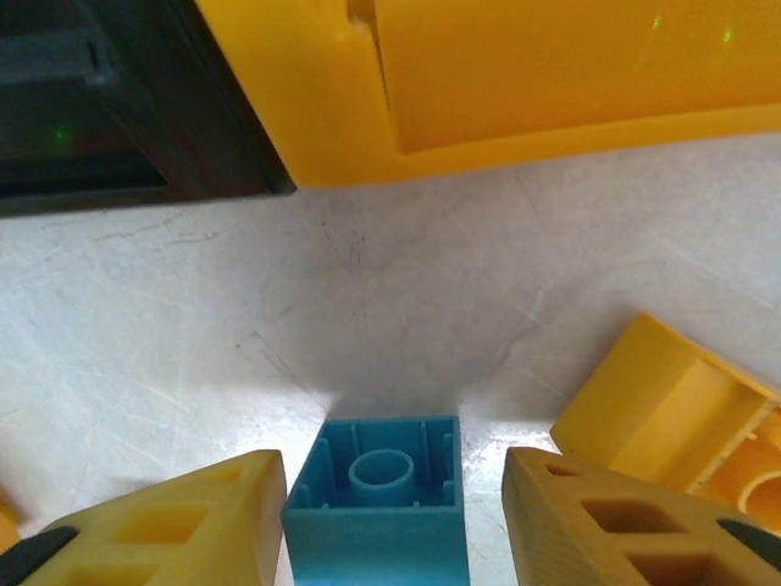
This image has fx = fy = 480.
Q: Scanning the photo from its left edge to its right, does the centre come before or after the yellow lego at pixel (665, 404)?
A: before
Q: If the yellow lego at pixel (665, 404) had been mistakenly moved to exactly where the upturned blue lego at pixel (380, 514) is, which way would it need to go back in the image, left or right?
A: right
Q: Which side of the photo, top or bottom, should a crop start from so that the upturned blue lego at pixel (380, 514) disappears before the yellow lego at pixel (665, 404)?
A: bottom
